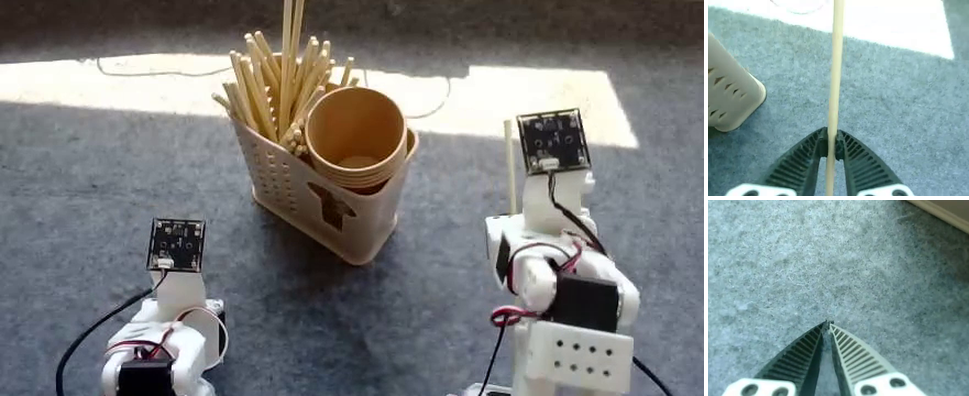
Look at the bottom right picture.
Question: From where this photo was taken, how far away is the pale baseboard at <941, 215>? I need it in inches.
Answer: 5.5

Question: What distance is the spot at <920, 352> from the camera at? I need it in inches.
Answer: 5.2

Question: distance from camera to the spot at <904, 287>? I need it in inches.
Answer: 5.4

